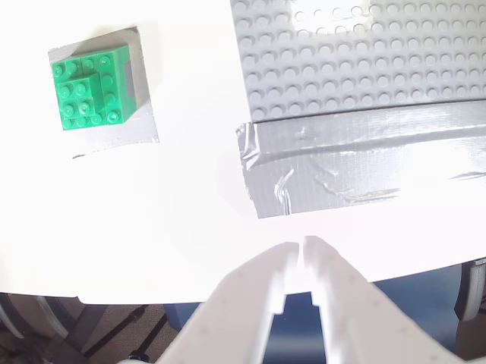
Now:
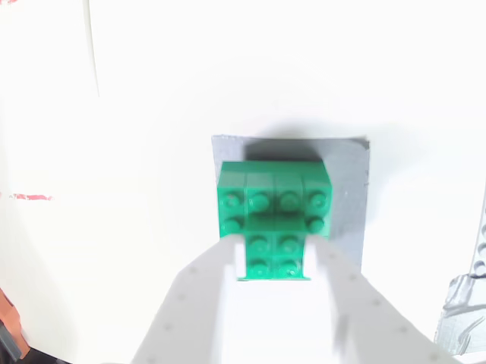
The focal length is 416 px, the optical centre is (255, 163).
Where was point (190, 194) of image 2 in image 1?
[41, 94]
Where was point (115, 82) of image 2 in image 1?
out of view
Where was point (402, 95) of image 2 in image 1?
out of view
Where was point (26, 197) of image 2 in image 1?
out of view
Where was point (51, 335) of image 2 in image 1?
out of view
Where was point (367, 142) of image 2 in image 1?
[136, 28]
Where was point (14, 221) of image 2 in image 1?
out of view
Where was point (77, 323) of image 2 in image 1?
out of view
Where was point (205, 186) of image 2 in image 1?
[48, 85]
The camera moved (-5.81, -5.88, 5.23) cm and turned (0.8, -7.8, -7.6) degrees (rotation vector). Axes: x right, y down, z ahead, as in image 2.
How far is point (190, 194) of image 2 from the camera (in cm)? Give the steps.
In image 1: (41, 94)
Lens distortion: too large to triangulate
Depth ≈ 15.2 cm
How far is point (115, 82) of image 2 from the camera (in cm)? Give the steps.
In image 1: out of view, so can't triangulate
Depth ≈ 14.2 cm
